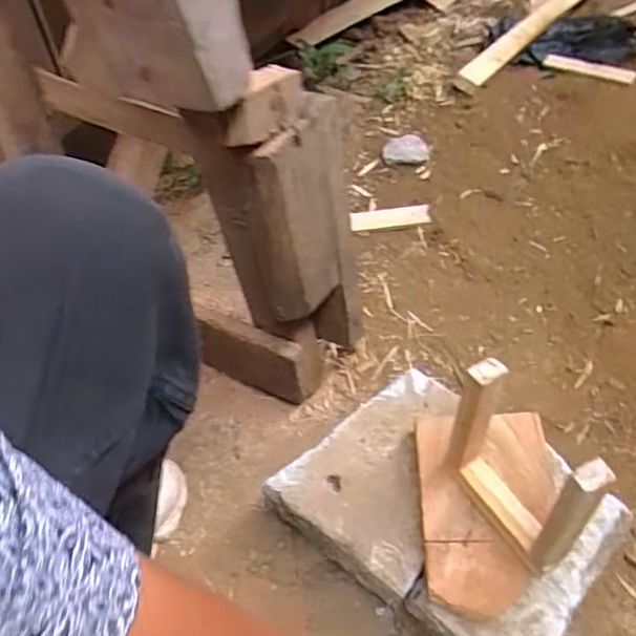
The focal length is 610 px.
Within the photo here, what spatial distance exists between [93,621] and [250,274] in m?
0.44

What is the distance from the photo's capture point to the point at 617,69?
1.13m

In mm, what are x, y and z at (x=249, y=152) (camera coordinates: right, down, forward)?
(-54, -130, 478)

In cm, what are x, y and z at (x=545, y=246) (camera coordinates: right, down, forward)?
(34.0, -10.8, 91.0)

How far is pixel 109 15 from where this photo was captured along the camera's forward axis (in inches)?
15.82

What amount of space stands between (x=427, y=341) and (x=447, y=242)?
0.661 ft

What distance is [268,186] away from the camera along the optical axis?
506 mm

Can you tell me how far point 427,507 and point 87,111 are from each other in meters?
0.52

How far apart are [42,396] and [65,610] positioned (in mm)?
153

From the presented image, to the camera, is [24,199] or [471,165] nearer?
[24,199]

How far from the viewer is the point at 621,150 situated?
3.285 feet

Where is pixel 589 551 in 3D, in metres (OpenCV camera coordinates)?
(0.242, 0.209, 0.543)

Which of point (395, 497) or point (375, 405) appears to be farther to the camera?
point (375, 405)

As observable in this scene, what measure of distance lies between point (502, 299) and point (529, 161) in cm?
32.1

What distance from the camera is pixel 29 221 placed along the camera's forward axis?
33.9 centimetres

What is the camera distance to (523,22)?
4.325 ft

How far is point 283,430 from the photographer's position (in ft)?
2.38

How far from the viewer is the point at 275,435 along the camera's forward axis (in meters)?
0.72

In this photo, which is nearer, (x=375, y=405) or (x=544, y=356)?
(x=375, y=405)

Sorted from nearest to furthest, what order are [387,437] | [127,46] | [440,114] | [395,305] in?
1. [127,46]
2. [387,437]
3. [395,305]
4. [440,114]

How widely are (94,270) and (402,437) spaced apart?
380 millimetres

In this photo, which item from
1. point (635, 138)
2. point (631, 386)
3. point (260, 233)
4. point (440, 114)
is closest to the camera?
point (260, 233)

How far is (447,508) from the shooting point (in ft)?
1.79
